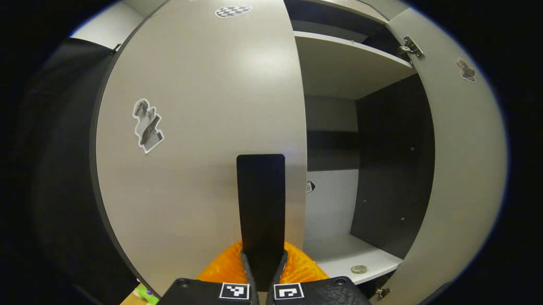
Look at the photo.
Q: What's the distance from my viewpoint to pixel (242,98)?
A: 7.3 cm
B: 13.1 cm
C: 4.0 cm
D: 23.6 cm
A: B
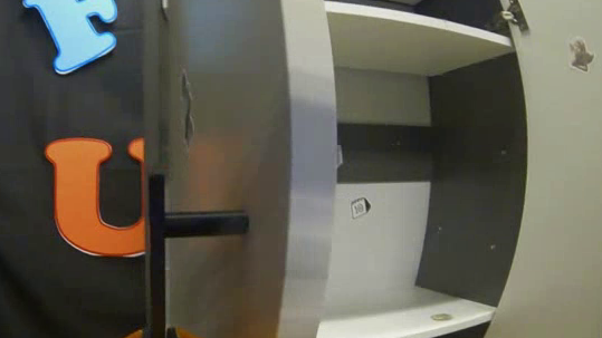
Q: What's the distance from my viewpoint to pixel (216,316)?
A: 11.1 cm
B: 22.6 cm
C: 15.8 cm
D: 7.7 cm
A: C
